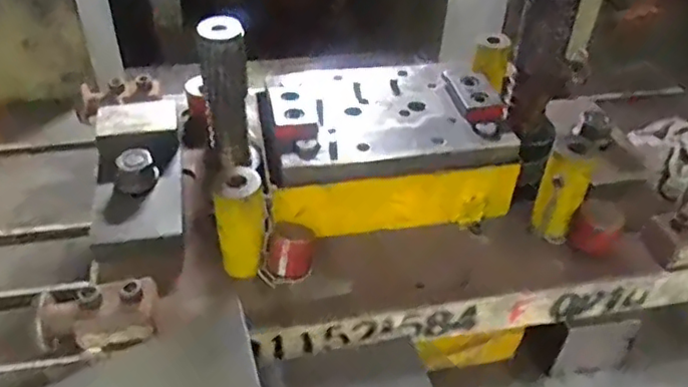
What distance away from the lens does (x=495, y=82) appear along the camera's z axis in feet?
2.395

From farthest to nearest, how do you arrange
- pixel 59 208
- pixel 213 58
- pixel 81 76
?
pixel 81 76 → pixel 59 208 → pixel 213 58

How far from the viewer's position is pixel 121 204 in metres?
0.610

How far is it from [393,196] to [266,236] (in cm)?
12.4

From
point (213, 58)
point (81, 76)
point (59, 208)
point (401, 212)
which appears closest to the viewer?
point (213, 58)

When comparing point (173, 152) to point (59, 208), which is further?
point (59, 208)

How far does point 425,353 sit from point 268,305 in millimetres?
168

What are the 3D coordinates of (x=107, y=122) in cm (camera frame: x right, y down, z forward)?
(-24.3, -7.3, 64.9)

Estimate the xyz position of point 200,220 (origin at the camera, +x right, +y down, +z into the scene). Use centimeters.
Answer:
(-14.0, 2.6, 61.4)

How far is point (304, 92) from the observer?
633 millimetres

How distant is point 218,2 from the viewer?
7.857 feet

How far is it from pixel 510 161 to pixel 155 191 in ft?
1.121

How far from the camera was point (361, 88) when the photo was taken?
642 millimetres

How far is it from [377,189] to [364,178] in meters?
0.018

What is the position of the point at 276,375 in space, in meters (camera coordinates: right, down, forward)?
(-0.053, 0.144, 0.498)

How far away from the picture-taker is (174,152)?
63.9cm

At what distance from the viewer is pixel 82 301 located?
48.1 centimetres

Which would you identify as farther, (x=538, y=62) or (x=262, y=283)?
(x=538, y=62)

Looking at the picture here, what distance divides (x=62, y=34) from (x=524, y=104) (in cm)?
69.2

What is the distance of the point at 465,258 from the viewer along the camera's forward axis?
58.4cm

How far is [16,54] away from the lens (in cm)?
94.4

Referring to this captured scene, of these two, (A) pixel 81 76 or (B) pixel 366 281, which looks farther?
(A) pixel 81 76

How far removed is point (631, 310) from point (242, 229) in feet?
1.221
